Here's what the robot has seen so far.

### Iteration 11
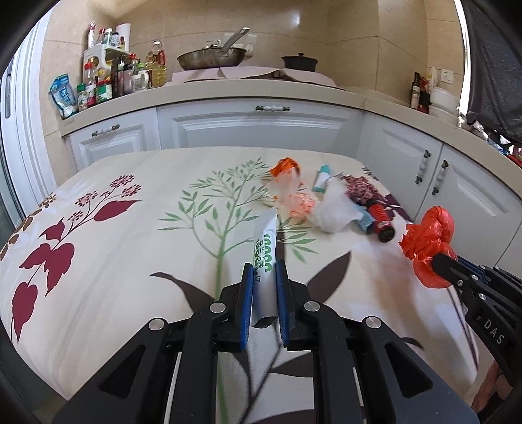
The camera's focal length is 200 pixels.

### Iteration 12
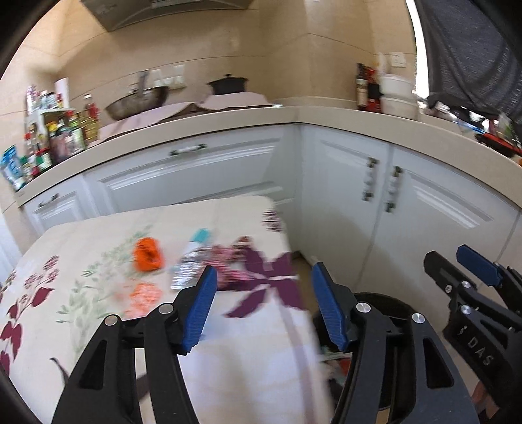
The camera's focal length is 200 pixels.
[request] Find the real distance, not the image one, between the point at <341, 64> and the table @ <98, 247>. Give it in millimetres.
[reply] 1093 mm.
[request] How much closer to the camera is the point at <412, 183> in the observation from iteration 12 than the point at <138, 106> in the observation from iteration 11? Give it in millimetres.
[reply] 120 mm.
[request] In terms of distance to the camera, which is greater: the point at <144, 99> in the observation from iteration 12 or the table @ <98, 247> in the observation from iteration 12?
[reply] The point at <144, 99> in the observation from iteration 12.
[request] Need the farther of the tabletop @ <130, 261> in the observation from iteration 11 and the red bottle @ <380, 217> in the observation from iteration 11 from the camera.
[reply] The red bottle.
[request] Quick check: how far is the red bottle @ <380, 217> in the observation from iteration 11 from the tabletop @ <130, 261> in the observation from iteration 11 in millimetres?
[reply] 282 mm.
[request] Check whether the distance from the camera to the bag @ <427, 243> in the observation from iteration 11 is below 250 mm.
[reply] Yes.
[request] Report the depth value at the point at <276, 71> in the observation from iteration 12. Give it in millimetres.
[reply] 888 mm.
